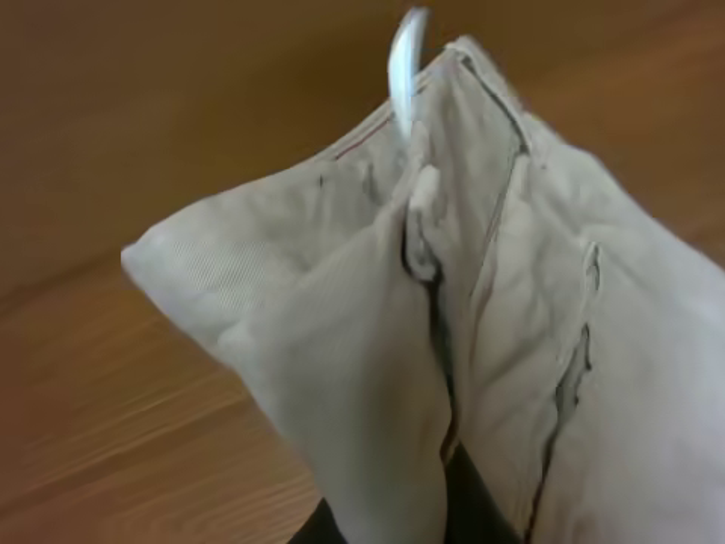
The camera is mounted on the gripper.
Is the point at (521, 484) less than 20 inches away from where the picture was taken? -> yes
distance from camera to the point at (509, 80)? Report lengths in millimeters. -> 377 millimeters
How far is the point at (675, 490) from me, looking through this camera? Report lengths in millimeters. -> 186 millimeters
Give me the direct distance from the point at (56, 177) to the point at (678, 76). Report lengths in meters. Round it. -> 0.53 meters
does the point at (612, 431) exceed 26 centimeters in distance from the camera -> no
